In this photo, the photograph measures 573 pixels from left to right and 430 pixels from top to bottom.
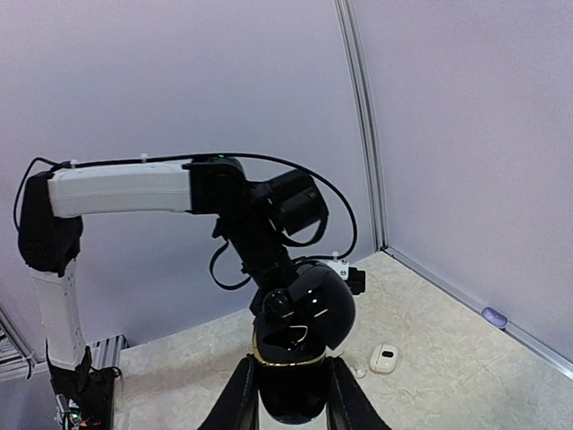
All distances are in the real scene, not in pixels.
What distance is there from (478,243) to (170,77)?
2.207ft

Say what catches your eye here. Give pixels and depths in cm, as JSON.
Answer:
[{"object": "open black charging case", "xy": [295, 359], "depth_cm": 7.9}]

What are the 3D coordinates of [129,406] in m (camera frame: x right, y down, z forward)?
(-0.299, 0.363, 0.444)

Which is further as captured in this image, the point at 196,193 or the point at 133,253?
the point at 133,253

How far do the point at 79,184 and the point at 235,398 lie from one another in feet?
1.08

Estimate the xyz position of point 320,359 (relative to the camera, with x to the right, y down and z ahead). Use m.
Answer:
(0.010, 0.042, 0.081)

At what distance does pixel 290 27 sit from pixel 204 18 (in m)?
0.19

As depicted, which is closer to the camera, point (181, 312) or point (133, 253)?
point (133, 253)

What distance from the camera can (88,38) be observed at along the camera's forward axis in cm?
44.2

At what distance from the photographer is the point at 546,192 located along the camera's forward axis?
1.090 ft

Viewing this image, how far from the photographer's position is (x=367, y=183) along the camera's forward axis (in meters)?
0.77

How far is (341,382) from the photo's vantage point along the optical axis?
2.91 inches

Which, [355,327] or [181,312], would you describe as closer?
[355,327]

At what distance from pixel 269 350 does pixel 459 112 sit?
51.8cm

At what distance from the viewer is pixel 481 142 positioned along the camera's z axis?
426 mm

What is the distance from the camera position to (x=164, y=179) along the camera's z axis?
31.3 centimetres

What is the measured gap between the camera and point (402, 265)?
0.69m

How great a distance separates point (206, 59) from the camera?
1.786 feet
